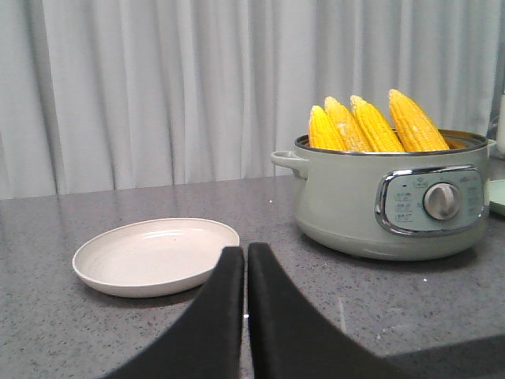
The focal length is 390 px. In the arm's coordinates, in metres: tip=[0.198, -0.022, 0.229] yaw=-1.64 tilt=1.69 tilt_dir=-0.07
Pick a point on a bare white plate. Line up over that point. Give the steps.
Bare white plate: pixel (160, 257)
Going straight down, the gripper lands: below the picture
Gap right in the picture ≈ -0.102 m
Gap up in the picture ≈ 0.337 m
Picture right, in the arm's axes = (cos(yaw), sin(yaw)) = (cos(-1.64), sin(-1.64)) = (-0.069, -0.998)
Picture up, in the arm's axes = (-sin(yaw), cos(yaw)) = (0.998, -0.069)
Move = gap right × picture right + gap up × picture up = -0.102 × (-0.069, -0.998) + 0.337 × (0.998, -0.069) = (0.343, 0.079) m
New position = tip + move = (0.198, -0.022) + (0.343, 0.079) = (0.541, 0.057) m
Distance to move = √(0.343² + 0.079²) = 0.352 m
Lined up before moving (within 0.02 m)? 0.352 ≥ 0.02, so no
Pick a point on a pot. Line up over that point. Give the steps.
Pot: pixel (379, 205)
Going straight down, the gripper lands: below the picture
Gap right in the picture ≈ 0.148 m
Gap up in the picture ≈ 0.285 m
Picture right, in the arm's axes = (cos(yaw), sin(yaw)) = (cos(-1.64), sin(-1.64)) = (-0.069, -0.998)
Picture up, in the arm's axes = (-sin(yaw), cos(yaw)) = (0.998, -0.069)
Move = gap right × picture right + gap up × picture up = 0.148 × (-0.069, -0.998) + 0.285 × (0.998, -0.069) = (0.274, -0.167) m
New position = tip + move = (0.198, -0.022) + (0.274, -0.167) = (0.472, -0.189) m
Distance to move = √(0.274² + (-0.167)²) = 0.321 m
Lined up before moving (within 0.02 m)? 0.321 ≥ 0.02, so no
